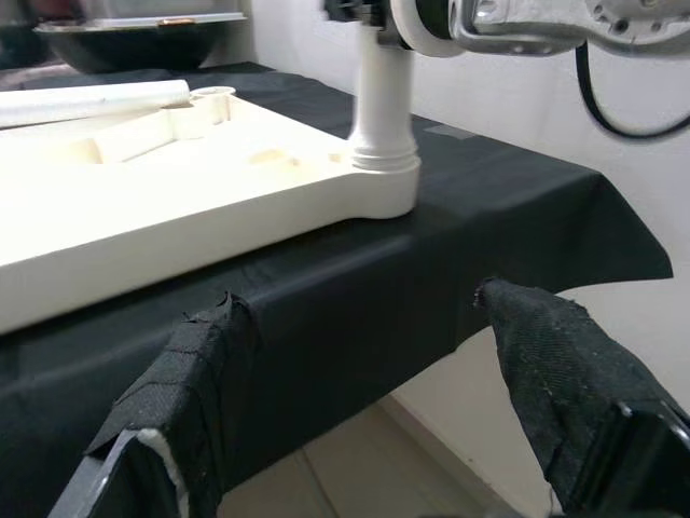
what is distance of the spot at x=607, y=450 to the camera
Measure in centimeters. From the lens, the spot at x=607, y=450 is about 6.2cm away.
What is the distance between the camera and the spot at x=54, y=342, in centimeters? The distance from the camera to the spot at x=54, y=342 is 21.6cm.
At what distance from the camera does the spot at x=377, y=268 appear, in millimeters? The camera is separated from the spot at x=377, y=268 by 285mm.
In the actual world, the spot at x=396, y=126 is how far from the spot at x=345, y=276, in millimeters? The vector from the spot at x=396, y=126 to the spot at x=345, y=276 has a length of 117mm.
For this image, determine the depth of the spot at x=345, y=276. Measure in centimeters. The distance from the camera to the spot at x=345, y=276 is 27.2cm.
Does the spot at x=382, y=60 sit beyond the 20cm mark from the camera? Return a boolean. true
